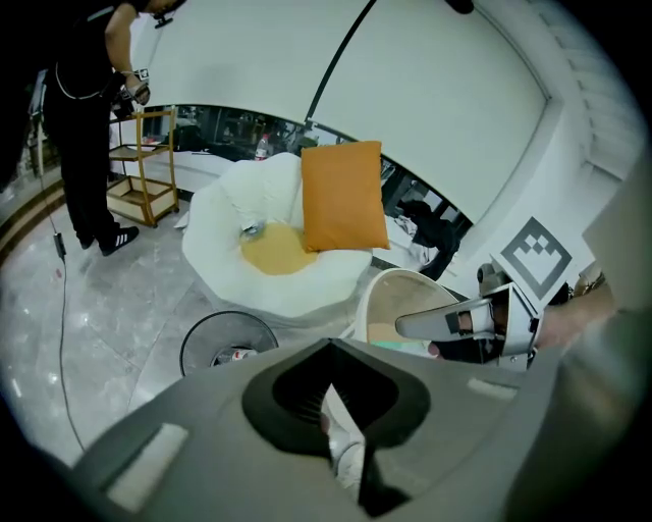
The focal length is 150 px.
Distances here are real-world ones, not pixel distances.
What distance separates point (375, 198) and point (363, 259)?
0.926 ft

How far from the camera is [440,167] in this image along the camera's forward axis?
2.960 ft

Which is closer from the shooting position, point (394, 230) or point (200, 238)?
point (200, 238)

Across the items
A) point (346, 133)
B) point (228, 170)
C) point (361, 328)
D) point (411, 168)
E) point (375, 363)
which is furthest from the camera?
point (411, 168)

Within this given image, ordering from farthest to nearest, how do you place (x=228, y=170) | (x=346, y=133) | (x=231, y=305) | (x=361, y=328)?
(x=346, y=133)
(x=228, y=170)
(x=231, y=305)
(x=361, y=328)

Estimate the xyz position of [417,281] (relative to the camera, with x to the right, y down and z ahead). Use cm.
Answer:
(33.9, 7.6, 53.9)

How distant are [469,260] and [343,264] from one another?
1.394m

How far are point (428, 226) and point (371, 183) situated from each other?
0.767 m

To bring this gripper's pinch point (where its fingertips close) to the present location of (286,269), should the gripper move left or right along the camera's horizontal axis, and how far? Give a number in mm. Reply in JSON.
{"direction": "left", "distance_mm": 184}

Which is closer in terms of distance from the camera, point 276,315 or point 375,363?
point 375,363

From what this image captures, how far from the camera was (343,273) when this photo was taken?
665mm

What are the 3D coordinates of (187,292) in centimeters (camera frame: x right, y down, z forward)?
(-63.9, 13.6, 54.8)

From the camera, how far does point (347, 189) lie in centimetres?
61.2

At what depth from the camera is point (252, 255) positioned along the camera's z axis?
592mm

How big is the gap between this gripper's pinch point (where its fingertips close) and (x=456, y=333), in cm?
11.0

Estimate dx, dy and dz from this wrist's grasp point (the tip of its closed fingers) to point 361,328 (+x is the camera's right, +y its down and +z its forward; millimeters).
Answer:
(52, 70, 158)

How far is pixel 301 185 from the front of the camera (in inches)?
29.26

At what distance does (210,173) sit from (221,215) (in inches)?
25.16

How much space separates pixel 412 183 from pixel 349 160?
0.749 meters

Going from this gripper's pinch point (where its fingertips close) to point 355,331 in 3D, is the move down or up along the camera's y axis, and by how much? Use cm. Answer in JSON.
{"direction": "down", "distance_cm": 8.2}

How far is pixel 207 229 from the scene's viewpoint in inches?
20.21

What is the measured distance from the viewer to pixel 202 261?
0.474 metres

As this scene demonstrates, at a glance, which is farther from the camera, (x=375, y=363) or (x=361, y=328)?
(x=361, y=328)

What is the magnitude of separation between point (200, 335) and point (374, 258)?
4.013 feet

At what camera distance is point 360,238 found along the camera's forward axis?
64.7 cm

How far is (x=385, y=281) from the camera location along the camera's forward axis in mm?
462

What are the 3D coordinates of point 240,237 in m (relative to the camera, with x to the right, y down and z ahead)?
(-0.371, -0.107, 0.595)
